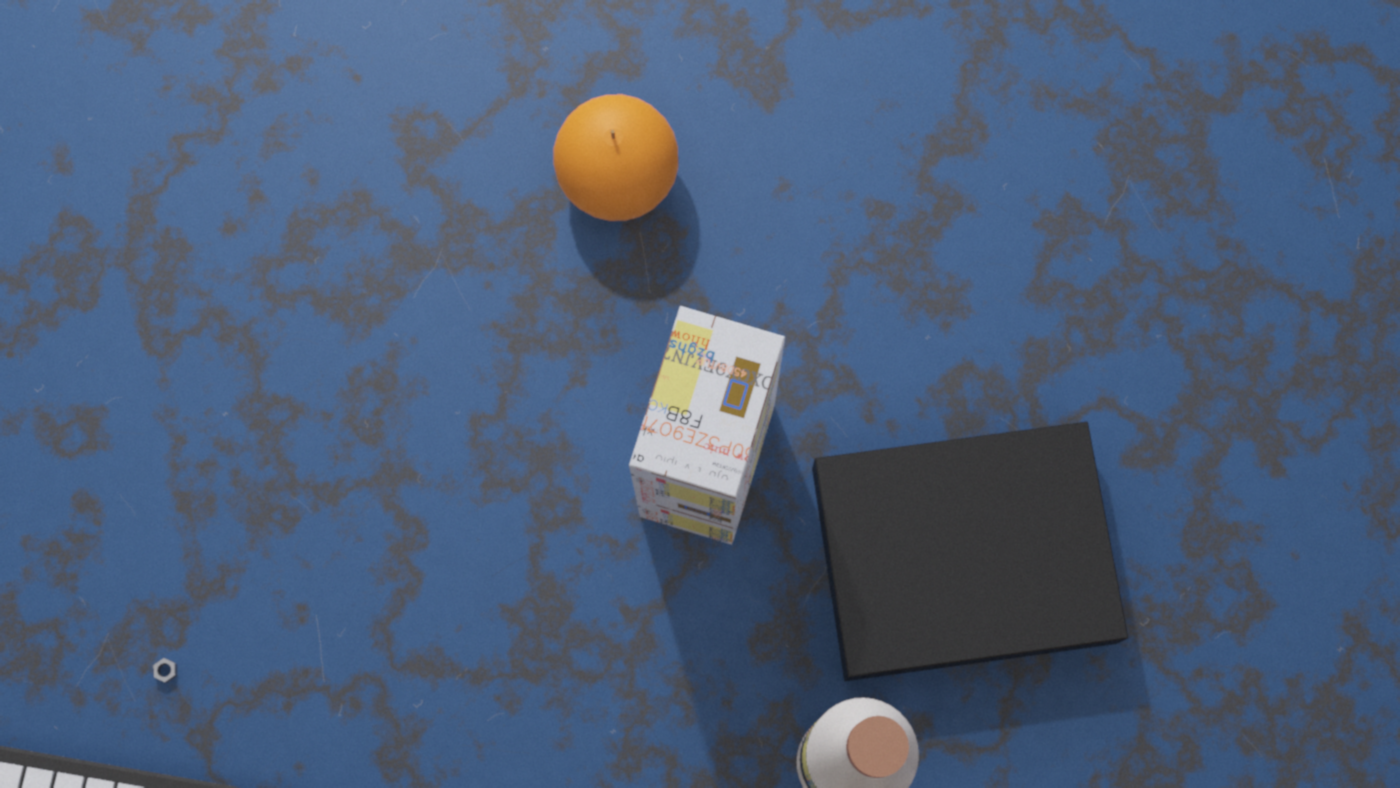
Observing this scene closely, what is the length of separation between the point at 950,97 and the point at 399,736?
1.802 feet

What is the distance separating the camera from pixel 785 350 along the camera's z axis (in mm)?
1216

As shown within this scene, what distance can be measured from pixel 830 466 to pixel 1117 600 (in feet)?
0.630

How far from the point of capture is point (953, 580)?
1144 millimetres

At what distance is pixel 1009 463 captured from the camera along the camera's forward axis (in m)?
1.161

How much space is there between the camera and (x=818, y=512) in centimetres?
119.0

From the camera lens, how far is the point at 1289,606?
117.7 cm

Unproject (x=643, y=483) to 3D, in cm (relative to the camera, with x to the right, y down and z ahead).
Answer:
(-3.2, 5.1, 106.6)

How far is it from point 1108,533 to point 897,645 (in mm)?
148

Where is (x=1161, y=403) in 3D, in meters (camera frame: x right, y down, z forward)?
(0.297, 0.006, 1.207)

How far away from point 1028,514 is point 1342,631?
21.4 centimetres

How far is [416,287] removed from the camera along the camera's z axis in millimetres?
1226

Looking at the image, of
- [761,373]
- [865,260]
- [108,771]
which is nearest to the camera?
[761,373]

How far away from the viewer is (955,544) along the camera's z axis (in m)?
1.149

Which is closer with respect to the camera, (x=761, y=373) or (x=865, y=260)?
(x=761, y=373)

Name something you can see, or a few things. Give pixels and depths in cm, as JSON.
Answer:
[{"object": "bottle", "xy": [858, 748], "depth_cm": 93.1}]

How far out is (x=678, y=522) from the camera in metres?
1.165
